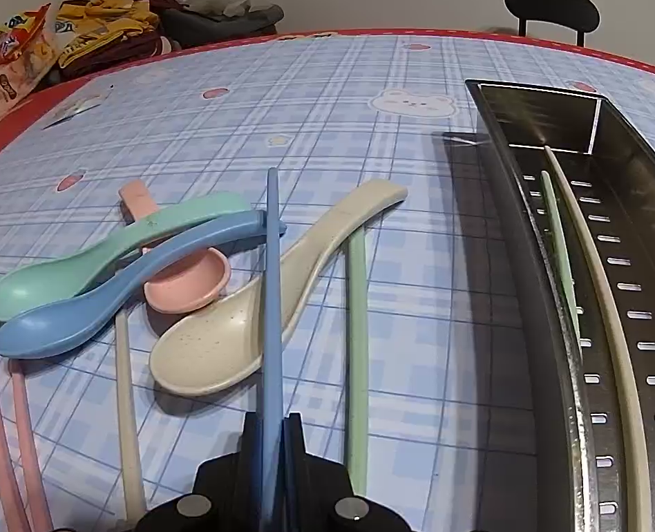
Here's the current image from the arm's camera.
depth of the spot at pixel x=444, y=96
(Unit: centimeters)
31.2
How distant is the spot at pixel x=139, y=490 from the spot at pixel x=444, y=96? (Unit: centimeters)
32.6
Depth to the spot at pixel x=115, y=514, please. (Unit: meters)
0.111
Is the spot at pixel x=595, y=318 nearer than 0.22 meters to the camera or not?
Yes.
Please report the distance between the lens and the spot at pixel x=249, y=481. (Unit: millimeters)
82
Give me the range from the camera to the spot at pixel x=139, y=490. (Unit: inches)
4.6
